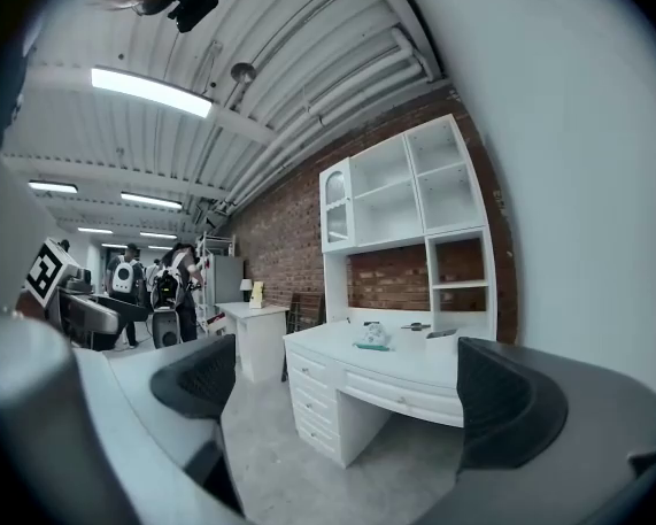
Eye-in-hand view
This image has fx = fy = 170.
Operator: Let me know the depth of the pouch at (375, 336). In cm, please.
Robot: ~77.5 centimeters
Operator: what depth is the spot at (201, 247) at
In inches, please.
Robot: ~125.2 inches
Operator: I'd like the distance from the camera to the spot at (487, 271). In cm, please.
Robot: ~59.1 centimeters
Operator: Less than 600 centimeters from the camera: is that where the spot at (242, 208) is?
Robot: yes
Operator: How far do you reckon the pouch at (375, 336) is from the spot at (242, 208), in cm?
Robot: ~354.9 centimeters
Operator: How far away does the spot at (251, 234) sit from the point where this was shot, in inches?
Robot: ~115.9 inches
